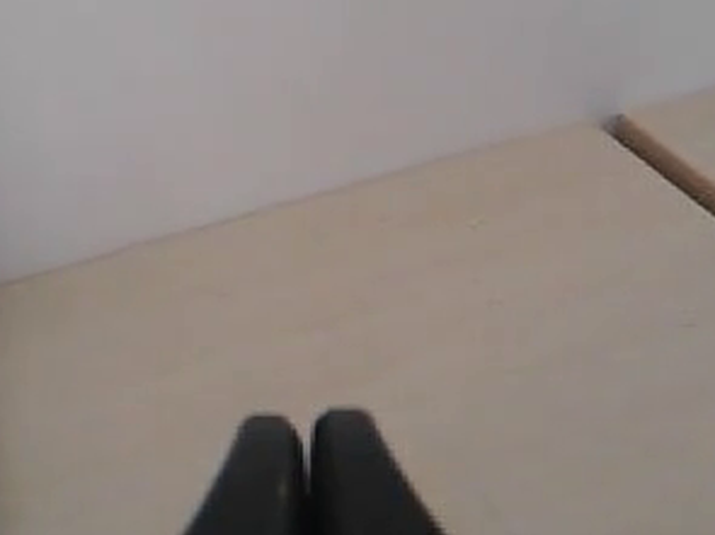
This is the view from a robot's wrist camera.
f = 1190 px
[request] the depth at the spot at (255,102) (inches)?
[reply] It's 25.4 in away.
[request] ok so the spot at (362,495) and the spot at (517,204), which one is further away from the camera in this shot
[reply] The spot at (517,204), it's more distant.
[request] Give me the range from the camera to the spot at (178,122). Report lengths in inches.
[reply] Its depth is about 25.0 in.
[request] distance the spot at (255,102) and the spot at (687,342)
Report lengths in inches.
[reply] About 10.0 in.
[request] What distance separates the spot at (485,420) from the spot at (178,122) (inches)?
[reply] Around 9.2 in, point to point.
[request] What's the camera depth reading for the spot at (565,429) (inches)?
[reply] Estimated at 20.5 in.
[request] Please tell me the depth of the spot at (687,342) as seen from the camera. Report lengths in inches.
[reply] Maybe 22.1 in.
